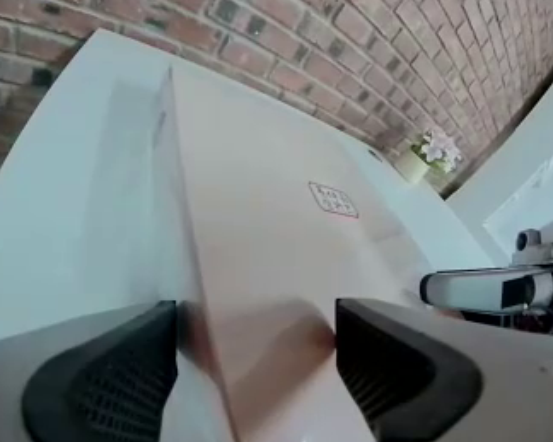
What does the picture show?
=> A gripper's two black-tipped fingers are over a pale, flat-topped object with a small red-and-dark printed mark, on a white surface by a brick-patterned wall with a small potted flower nearby.
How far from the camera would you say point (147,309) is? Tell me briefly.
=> Depth: 7.8 centimetres.
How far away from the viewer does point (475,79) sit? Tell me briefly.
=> Roughly 74.8 centimetres from the viewpoint.
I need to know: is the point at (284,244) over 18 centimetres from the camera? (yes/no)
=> no
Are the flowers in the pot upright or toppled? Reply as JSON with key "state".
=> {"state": "upright"}
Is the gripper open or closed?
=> Open
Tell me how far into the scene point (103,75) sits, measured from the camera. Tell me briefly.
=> Point (103,75) sits about 22.1 centimetres away.
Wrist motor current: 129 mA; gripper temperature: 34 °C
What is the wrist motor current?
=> 129 mA
